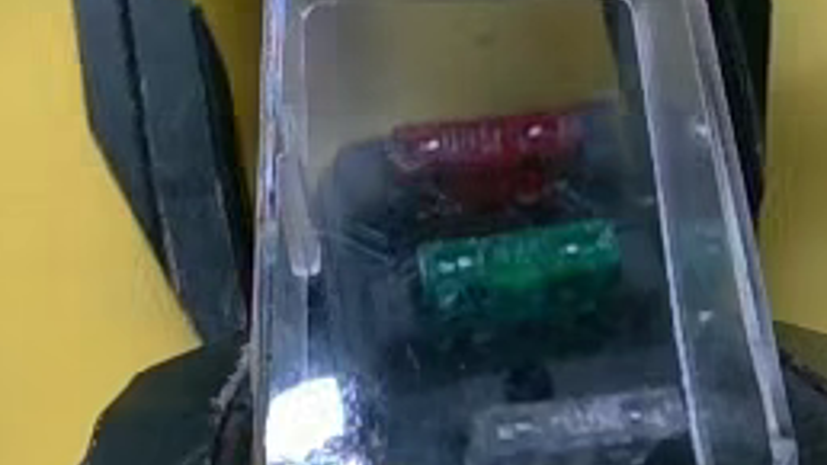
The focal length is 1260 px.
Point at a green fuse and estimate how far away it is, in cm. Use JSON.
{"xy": [549, 270], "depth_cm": 9.7}
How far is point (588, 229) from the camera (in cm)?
10.0
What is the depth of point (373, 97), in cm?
11.1
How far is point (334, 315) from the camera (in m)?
0.096
